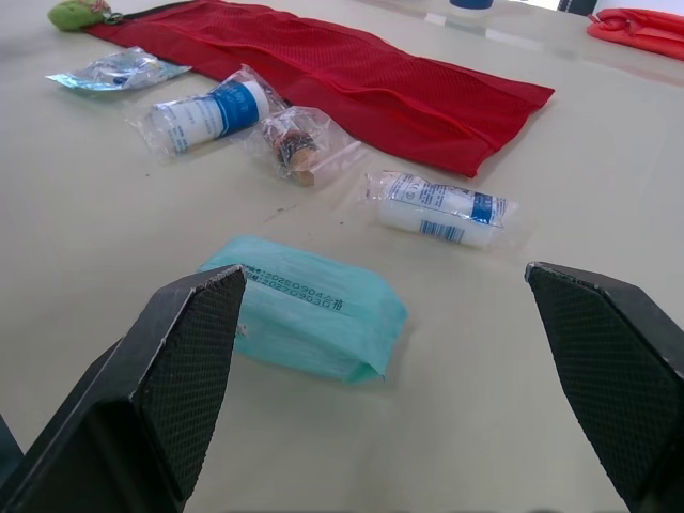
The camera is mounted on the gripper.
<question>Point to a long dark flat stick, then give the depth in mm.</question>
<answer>This photo doesn't show any long dark flat stick.</answer>
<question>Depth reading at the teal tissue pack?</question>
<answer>Roughly 169 mm.</answer>
